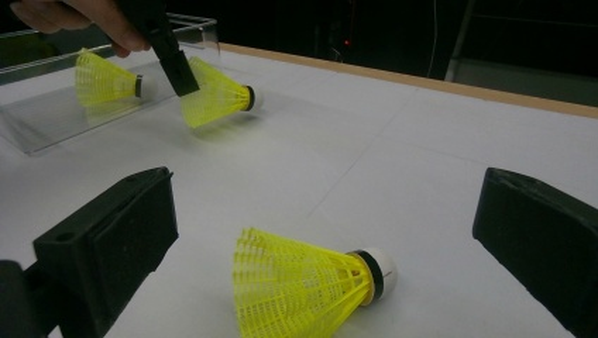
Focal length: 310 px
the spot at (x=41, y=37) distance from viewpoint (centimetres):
37
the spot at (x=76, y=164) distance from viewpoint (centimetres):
27
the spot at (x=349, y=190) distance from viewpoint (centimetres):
24
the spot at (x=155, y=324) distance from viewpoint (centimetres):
16
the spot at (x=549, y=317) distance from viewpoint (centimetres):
16
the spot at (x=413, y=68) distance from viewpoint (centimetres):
151
